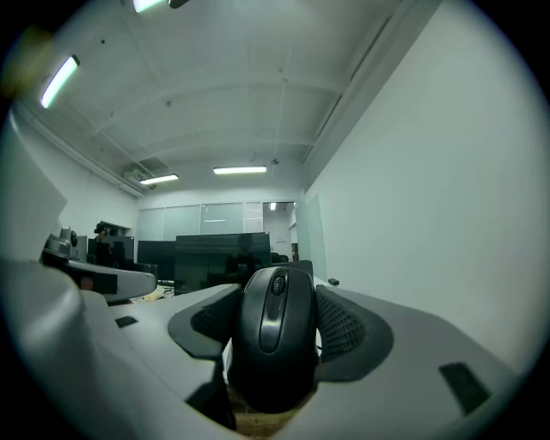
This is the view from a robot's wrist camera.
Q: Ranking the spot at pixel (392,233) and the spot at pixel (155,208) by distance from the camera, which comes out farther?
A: The spot at pixel (155,208).
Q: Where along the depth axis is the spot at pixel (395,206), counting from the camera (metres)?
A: About 1.05 meters.
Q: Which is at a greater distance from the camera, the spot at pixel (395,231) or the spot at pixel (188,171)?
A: The spot at pixel (188,171).
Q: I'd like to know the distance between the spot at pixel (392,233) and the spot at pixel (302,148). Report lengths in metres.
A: About 3.68 meters.
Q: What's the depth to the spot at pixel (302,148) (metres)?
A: About 3.82 meters.
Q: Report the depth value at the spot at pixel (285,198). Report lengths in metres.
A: About 4.05 meters.
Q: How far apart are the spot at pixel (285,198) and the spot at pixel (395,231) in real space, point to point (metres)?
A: About 3.23 meters.
